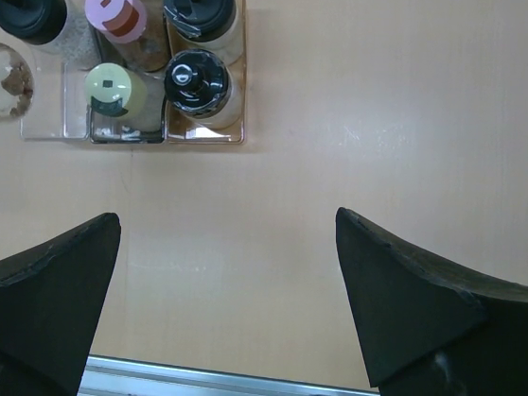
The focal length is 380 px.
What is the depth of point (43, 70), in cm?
45.9
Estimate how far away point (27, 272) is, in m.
0.088
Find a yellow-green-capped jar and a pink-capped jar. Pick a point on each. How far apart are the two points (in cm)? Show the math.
Yellow-green-capped jar: pixel (112, 86), depth: about 33.0 cm
Pink-capped jar: pixel (115, 11), depth: about 33.1 cm
Difference in the image plane: about 6.7 cm
Depth difference = 33.1 - 33.0 = 0.1 cm
Distance = sqrt(difference in the image plane^2 + depth difference^2) = sqrt(6.7^2 + 0.1^2) = 6.7 cm
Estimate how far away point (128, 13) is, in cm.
33.0
